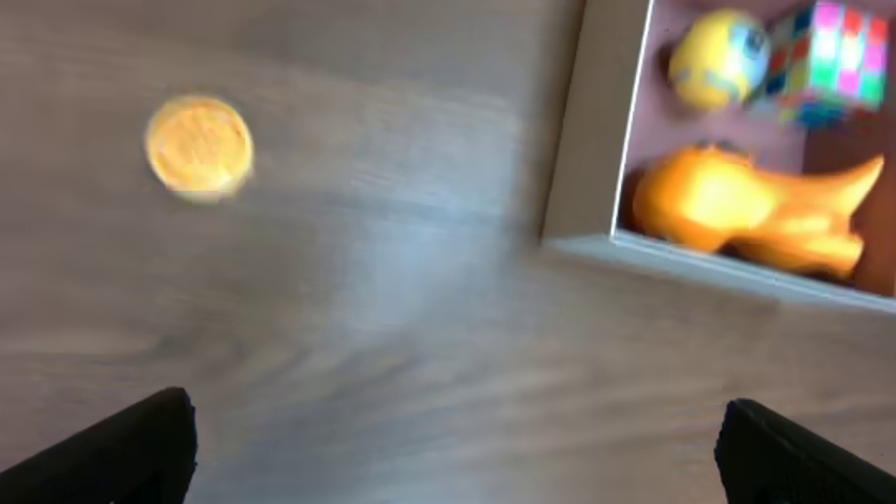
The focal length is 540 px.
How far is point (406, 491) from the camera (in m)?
0.310
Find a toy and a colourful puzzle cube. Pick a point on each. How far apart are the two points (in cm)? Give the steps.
Toy: pixel (712, 204), depth ≈ 30.1 cm
Colourful puzzle cube: pixel (823, 83), depth ≈ 33.0 cm
Offset across the image ≈ 11.3 cm
Depth offset = 33.0 - 30.1 = 2.9 cm
Total distance = sqrt(offset across the image^2 + depth offset^2) = sqrt(11.3^2 + 2.9^2) = 11.7 cm
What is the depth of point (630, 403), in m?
0.346
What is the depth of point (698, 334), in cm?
36.1
